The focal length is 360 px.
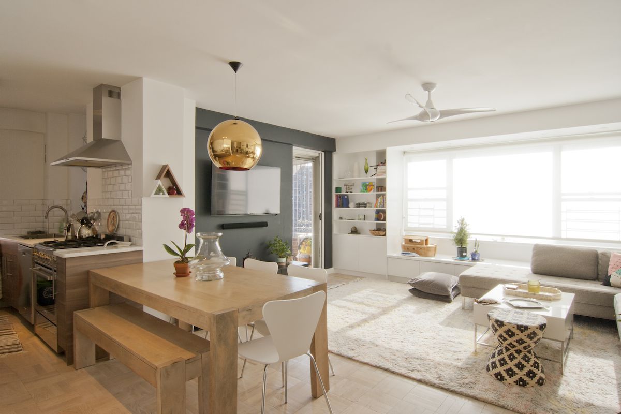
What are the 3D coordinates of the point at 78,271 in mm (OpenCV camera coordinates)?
(-1902, 533, 2920)

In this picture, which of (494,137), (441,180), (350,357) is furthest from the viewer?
(441,180)

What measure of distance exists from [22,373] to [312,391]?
2.28m

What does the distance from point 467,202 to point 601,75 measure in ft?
9.43

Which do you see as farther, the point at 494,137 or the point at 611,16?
the point at 494,137

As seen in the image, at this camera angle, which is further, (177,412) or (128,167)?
(128,167)

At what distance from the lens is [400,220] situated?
21.5 ft

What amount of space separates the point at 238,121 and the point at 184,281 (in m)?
1.18

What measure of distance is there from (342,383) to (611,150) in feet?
15.9

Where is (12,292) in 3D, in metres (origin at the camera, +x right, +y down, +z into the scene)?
(-3.41, 0.98, 4.07)

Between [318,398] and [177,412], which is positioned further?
[318,398]

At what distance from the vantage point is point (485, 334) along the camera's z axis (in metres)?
3.52

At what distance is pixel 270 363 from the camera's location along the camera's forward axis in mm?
2002

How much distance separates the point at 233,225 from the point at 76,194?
2161 mm

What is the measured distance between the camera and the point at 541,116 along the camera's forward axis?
4625 mm

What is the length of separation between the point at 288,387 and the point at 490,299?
6.62 feet

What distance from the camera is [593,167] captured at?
16.1 ft

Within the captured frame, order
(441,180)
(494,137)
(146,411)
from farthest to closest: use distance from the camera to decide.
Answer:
(441,180)
(494,137)
(146,411)

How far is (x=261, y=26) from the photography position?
239 cm

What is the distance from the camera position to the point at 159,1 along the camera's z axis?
2076 millimetres

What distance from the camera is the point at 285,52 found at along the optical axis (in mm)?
2814

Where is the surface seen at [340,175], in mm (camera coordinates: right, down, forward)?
(578, -618, 6906)

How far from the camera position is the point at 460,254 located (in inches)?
220
